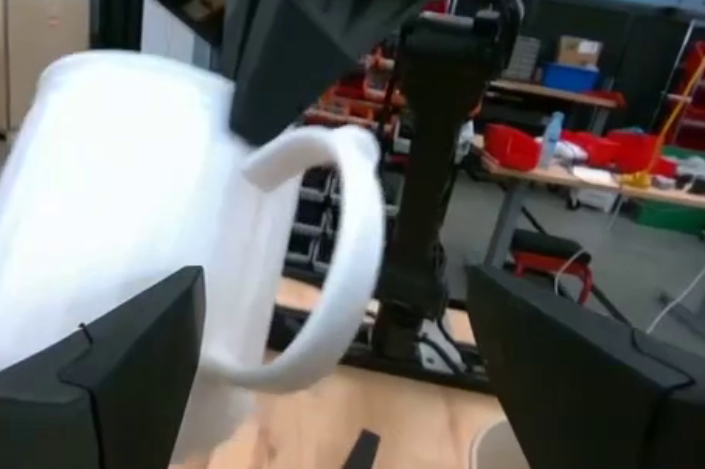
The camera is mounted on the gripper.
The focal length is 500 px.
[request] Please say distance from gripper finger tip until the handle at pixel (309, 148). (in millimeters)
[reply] That's about 30mm.
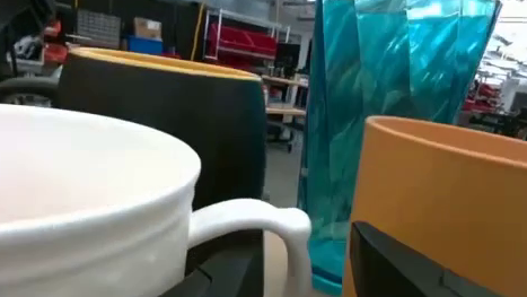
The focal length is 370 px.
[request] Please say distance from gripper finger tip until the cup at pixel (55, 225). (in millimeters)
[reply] That's about 71mm.
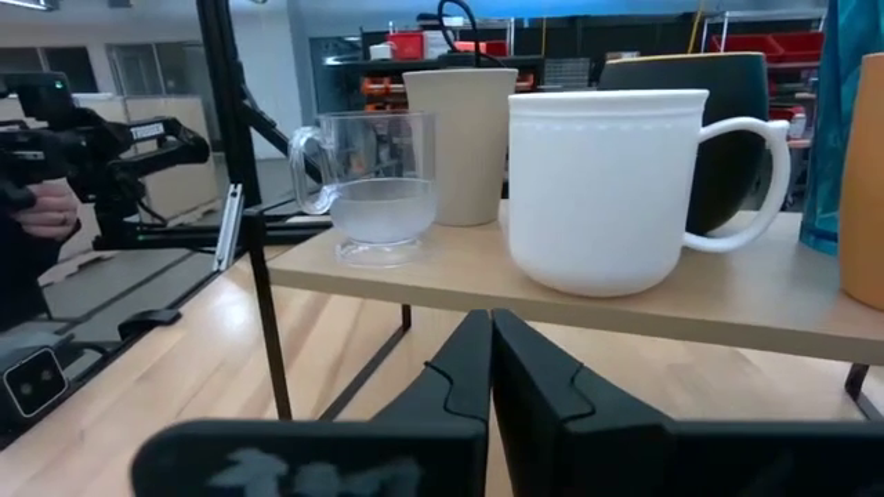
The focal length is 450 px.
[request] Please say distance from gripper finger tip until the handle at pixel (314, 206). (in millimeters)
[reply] That's about 157mm.
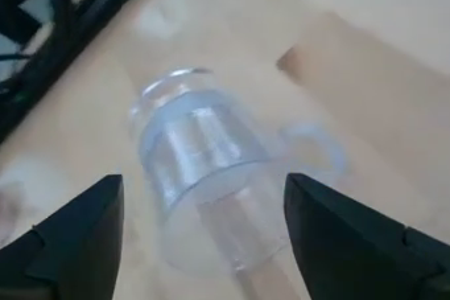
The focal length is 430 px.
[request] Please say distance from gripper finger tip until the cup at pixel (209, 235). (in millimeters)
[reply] That's about 142mm.
